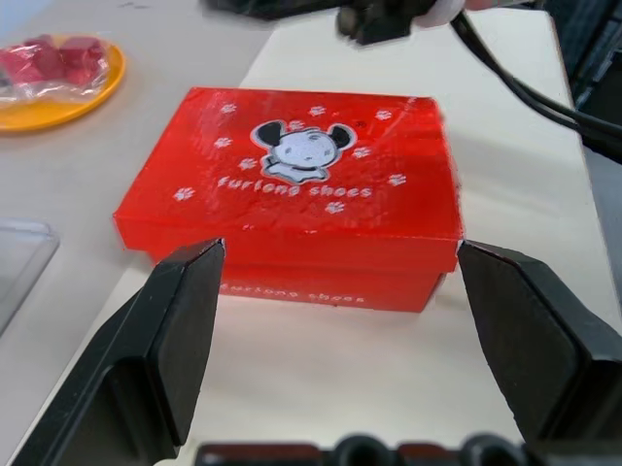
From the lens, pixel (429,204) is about 22.0 centimeters away.
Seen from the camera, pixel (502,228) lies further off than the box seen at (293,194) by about 7.1 centimeters.
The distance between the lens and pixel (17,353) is 24.3 centimeters.
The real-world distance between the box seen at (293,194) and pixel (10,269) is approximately 22.5 centimeters.
